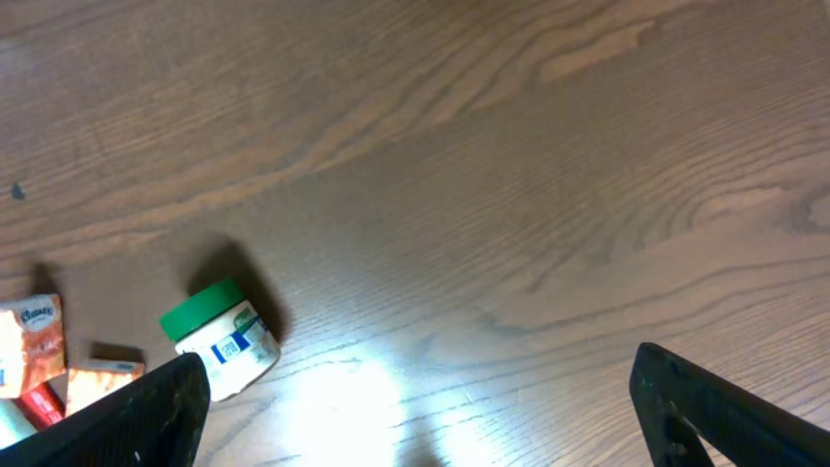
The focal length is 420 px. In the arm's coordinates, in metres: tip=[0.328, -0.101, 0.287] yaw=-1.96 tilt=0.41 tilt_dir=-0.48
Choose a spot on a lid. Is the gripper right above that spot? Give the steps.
Lid: at (217, 299)
Spot straight below the gripper: (400, 262)
Error right in the picture ~ -0.149 m
Error up in the picture ~ -0.025 m
Picture right, in the arm's axes = (cos(yaw), sin(yaw)) = (cos(-1.96), sin(-1.96)) = (-0.379, -0.925)
Picture up, in the arm's axes = (-sin(yaw), cos(yaw)) = (0.925, -0.379)
Move = error right * picture right + error up * picture up = -0.149 * (-0.379, -0.925) + (-0.025) * (0.925, -0.379) = (0.033, 0.147) m
New position = tip + move = (0.328, -0.101) + (0.033, 0.147) = (0.361, 0.046) m
Length of the move = sqrt(0.033**2 + 0.147**2) = 0.151 m
Lined up (within 0.02 m)? 0.151 >= 0.02, so no
